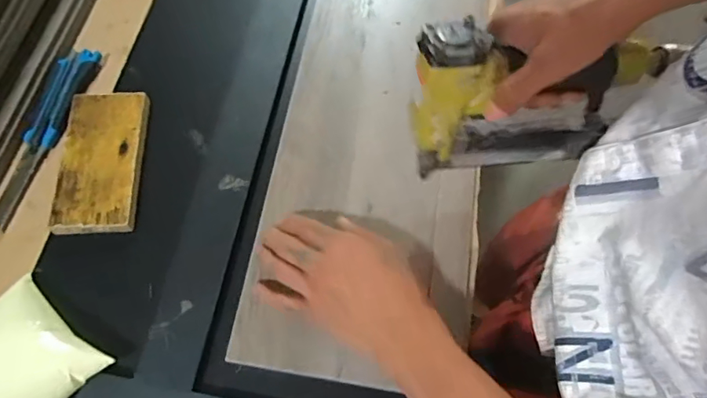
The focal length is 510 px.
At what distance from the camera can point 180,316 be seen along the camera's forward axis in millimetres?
436

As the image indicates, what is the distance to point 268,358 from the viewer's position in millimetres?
417

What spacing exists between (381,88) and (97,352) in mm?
362

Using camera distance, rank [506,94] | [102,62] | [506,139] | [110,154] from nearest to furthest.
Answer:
[506,94] → [506,139] → [110,154] → [102,62]

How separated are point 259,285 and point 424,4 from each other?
0.372 m

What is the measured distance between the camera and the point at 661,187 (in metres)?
0.330

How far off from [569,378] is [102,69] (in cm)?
55.1

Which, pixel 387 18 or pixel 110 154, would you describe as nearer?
pixel 110 154

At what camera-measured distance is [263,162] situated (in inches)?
19.81

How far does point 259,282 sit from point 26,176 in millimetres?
277

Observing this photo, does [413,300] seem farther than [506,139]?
No

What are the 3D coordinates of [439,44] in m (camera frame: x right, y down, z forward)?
(0.060, -0.107, 0.357)

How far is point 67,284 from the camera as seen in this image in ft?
1.517

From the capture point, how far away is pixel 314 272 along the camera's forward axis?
38.8 centimetres

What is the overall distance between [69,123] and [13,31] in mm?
109

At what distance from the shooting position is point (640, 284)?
0.324m

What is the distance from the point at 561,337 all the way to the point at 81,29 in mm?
585

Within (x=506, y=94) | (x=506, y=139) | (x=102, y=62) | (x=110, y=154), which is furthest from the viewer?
(x=102, y=62)

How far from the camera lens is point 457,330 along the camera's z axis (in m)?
0.429

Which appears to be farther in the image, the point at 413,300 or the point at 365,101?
the point at 365,101

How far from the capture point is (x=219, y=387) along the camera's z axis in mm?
420

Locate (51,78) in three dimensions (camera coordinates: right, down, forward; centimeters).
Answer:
(-32.5, -12.9, 54.3)

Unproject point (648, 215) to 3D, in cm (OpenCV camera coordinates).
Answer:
(19.7, 1.1, 34.4)
